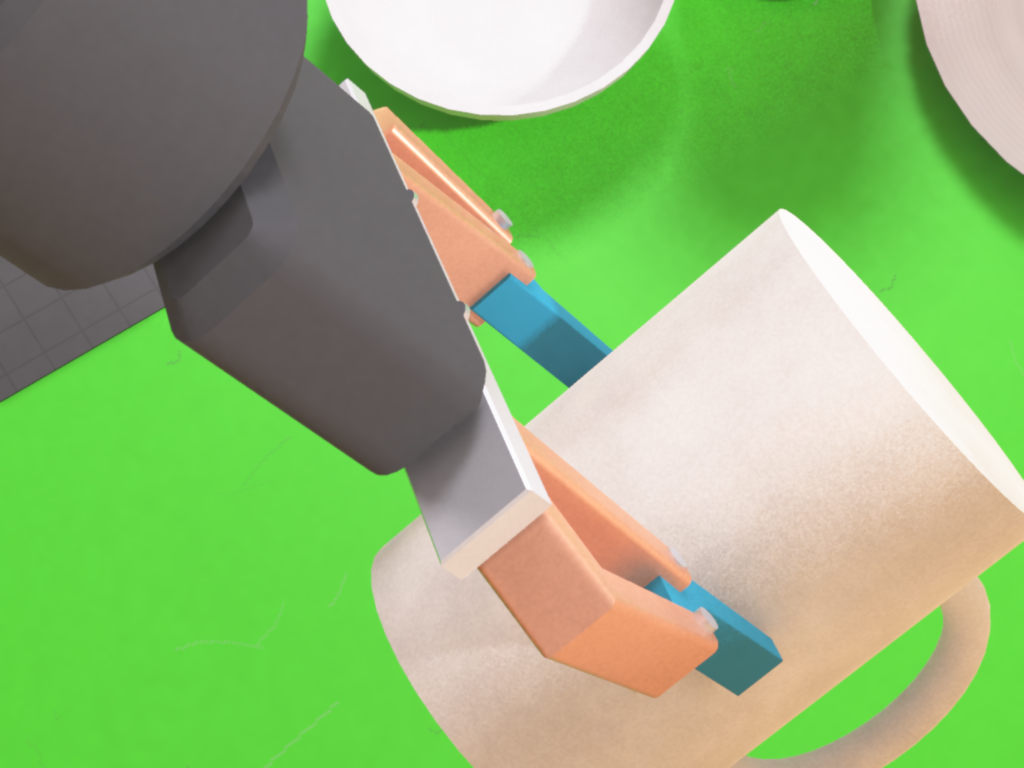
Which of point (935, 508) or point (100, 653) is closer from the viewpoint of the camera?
point (935, 508)

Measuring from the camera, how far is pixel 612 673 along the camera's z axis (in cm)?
32.9

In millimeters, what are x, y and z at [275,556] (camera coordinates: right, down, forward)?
(-69, 50, 603)

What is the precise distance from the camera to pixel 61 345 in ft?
2.05

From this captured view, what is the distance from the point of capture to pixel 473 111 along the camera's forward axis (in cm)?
61.7

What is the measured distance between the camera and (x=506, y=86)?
65.2 cm

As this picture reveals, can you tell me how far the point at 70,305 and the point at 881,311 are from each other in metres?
0.29

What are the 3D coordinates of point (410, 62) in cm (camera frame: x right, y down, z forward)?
(-3.2, -10.1, 65.0)

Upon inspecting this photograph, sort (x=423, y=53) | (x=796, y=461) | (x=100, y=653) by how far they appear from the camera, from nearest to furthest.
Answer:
(x=796, y=461) < (x=100, y=653) < (x=423, y=53)

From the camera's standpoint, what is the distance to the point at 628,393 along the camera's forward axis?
0.39 meters

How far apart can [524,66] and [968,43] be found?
13.9cm

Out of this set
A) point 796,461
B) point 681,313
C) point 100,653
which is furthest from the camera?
point 100,653

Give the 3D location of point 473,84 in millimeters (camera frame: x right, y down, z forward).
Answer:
(-12, -94, 651)

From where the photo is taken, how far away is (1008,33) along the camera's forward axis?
655mm

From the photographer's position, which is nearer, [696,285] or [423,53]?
[696,285]

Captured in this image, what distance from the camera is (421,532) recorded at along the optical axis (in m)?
0.41

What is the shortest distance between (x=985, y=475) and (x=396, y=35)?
1.092ft

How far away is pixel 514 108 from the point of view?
2.026 feet

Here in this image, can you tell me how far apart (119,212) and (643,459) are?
0.413 ft

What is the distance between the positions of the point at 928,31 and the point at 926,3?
1.0 cm

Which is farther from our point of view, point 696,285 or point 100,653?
point 100,653

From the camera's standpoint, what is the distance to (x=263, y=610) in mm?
597

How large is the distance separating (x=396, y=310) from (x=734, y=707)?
125 millimetres
